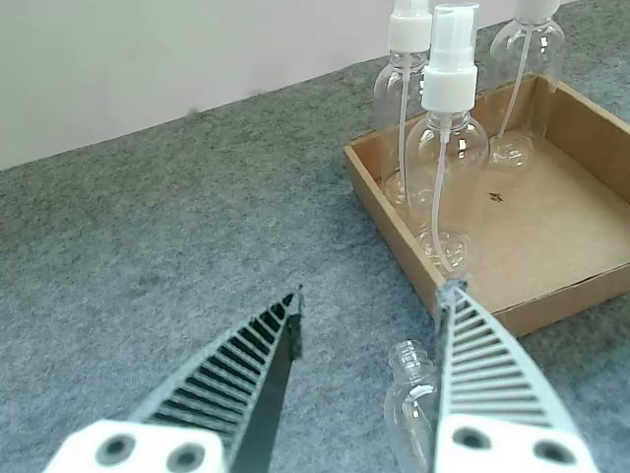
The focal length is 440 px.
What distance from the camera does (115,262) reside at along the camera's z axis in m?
0.324

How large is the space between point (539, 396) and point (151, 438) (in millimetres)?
71

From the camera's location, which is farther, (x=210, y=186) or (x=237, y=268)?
(x=210, y=186)

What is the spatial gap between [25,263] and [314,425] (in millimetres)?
260

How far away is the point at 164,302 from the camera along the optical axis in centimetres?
29.2

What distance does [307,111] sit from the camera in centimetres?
40.6

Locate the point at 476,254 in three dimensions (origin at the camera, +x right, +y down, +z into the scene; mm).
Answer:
(99, 12, 272)

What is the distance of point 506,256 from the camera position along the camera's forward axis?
268 millimetres

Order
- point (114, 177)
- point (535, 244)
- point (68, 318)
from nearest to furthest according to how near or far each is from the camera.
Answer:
1. point (535, 244)
2. point (68, 318)
3. point (114, 177)

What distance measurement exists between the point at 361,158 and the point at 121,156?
0.235m

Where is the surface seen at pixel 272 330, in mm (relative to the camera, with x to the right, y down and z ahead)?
(-11, 24, 113)

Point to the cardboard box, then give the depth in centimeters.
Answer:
[591,137], 28.8 centimeters

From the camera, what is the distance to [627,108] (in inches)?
13.12

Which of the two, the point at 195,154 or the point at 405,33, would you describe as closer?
the point at 405,33

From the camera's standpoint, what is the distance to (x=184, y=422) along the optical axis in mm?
86

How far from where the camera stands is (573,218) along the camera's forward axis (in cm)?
27.7

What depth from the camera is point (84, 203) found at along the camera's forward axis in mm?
376

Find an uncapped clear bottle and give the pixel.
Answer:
(408,393)

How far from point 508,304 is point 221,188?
0.738 feet
